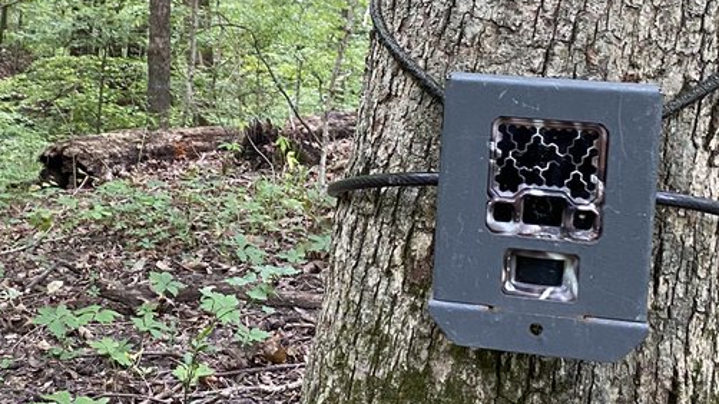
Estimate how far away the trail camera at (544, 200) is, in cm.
116.8
